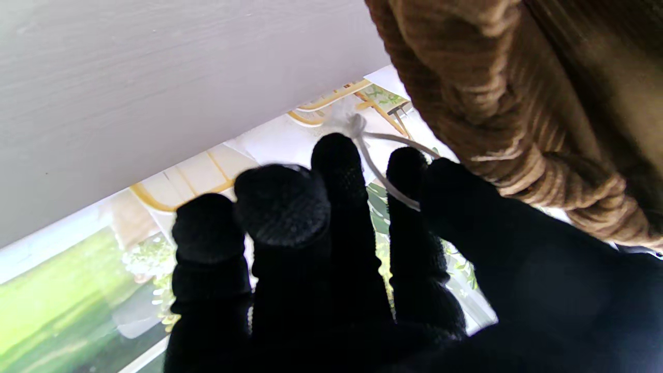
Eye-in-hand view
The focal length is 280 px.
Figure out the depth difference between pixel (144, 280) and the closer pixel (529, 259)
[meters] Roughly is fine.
0.32 m.

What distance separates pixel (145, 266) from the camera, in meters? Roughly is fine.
0.38 m.

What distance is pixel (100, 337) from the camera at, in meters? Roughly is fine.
0.34 m.

